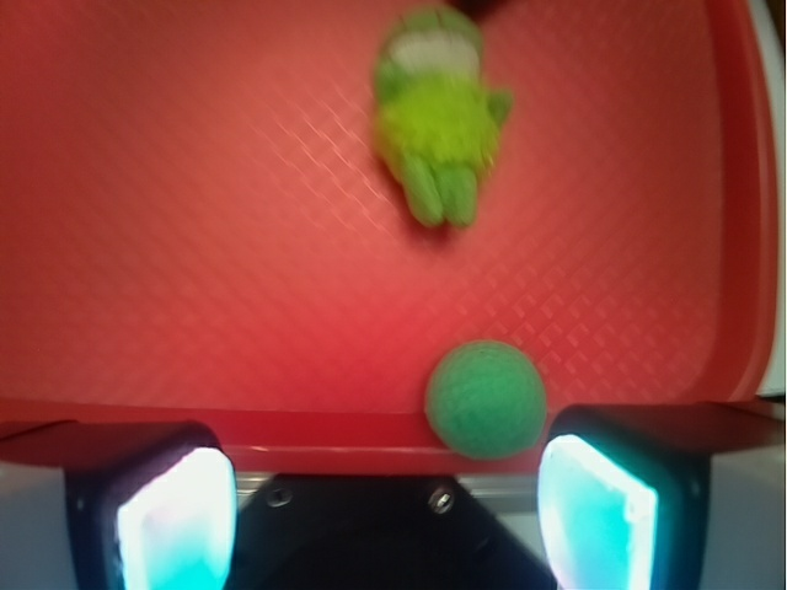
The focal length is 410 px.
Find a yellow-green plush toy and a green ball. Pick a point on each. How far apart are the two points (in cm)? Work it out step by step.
Yellow-green plush toy: pixel (438, 122), depth ≈ 12.8 cm
Green ball: pixel (485, 396), depth ≈ 13.1 cm
Gap across the image ≈ 8.9 cm
Depth gap = 13.1 - 12.8 = 0.3 cm
Straight-line distance = √(gap across the image² + depth gap²) = √(8.9² + 0.3²) = 8.9 cm
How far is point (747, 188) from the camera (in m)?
0.15
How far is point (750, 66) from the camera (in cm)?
14.4
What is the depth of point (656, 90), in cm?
15.9
